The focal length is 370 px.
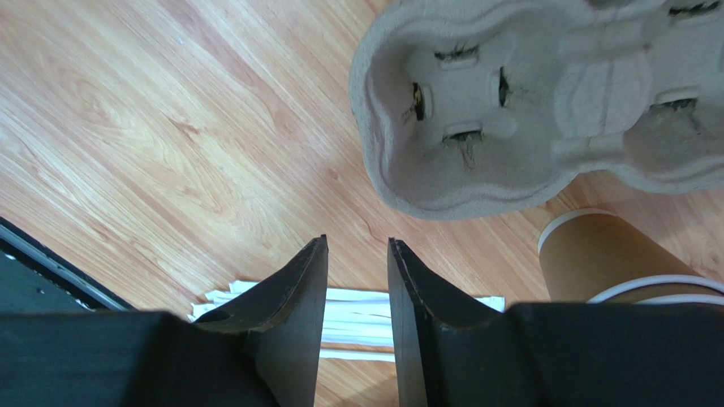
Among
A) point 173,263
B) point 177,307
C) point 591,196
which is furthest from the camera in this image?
point 177,307

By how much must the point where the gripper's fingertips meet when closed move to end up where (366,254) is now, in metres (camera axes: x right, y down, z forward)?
(0.008, 0.026, 0.152)

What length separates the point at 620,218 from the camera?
250 millimetres

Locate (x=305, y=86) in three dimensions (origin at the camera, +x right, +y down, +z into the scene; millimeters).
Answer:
(-34, -76, 240)

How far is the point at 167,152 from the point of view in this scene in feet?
0.903

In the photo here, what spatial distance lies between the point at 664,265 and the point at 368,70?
181mm

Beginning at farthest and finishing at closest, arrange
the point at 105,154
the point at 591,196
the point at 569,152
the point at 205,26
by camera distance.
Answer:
the point at 105,154
the point at 591,196
the point at 205,26
the point at 569,152

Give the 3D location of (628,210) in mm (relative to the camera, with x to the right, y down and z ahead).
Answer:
(193, 6, 257)

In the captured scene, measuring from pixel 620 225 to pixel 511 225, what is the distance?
0.068 meters

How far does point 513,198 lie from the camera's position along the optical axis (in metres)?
0.181

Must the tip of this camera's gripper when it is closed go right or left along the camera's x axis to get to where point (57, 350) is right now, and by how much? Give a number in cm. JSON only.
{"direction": "left", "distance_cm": 2.6}

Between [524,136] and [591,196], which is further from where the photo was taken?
[591,196]

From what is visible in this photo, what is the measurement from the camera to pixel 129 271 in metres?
0.343

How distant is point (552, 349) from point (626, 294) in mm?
189

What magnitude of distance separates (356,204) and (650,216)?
0.211m

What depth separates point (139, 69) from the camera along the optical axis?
0.806 feet

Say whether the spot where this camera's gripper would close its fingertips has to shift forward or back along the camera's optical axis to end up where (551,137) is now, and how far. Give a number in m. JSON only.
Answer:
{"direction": "forward", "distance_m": 0.025}

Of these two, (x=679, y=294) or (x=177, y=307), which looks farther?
(x=177, y=307)

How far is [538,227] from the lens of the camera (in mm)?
272

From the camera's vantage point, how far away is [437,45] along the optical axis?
0.166m

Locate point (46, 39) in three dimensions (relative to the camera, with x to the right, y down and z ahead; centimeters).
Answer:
(-20.9, -10.9, 24.2)

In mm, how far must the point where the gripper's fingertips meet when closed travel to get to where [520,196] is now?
89

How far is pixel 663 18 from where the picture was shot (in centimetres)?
17.1

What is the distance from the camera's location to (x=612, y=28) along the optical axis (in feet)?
0.466

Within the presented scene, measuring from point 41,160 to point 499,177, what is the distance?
13.54 inches

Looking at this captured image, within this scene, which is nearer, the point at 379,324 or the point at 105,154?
the point at 105,154
